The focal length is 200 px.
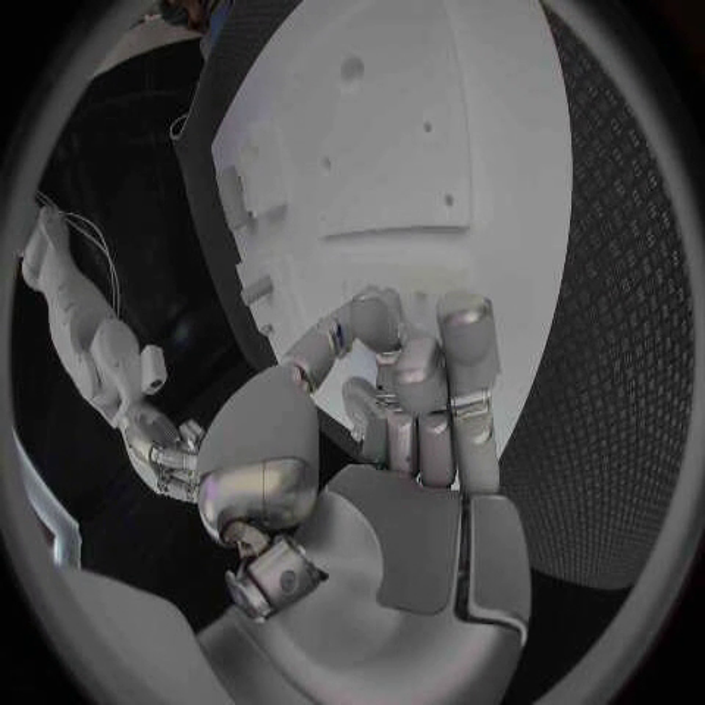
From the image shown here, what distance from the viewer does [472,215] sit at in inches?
3.16

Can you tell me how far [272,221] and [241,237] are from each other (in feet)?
0.34

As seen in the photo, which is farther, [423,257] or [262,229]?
[262,229]

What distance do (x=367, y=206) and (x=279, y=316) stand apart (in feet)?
0.59

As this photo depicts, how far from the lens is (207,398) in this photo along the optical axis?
1.15 metres

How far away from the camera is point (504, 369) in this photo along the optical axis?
104 millimetres

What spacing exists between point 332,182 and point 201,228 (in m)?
0.50

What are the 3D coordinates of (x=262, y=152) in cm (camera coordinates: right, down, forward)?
(-7.9, -13.7, 12.4)

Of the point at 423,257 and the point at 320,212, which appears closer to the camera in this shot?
the point at 423,257

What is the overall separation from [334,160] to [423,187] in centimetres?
6.2

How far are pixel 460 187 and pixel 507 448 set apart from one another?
161mm

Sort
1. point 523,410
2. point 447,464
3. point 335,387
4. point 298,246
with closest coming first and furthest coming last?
point 447,464 → point 523,410 → point 298,246 → point 335,387

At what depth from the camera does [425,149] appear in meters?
0.07

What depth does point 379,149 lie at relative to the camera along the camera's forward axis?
0.09 m

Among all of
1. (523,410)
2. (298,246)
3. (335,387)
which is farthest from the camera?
(335,387)

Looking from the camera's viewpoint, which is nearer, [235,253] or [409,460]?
[409,460]

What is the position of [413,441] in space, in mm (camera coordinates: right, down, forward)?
(28, 34, 88)

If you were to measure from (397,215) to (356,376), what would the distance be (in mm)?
143

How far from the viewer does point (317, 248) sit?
0.16 m

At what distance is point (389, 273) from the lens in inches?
4.78

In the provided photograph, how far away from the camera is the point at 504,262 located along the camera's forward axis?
3.16 inches

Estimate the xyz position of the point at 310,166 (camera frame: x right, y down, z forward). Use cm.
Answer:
(-3.3, -11.3, 12.3)

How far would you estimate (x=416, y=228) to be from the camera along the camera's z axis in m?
0.10
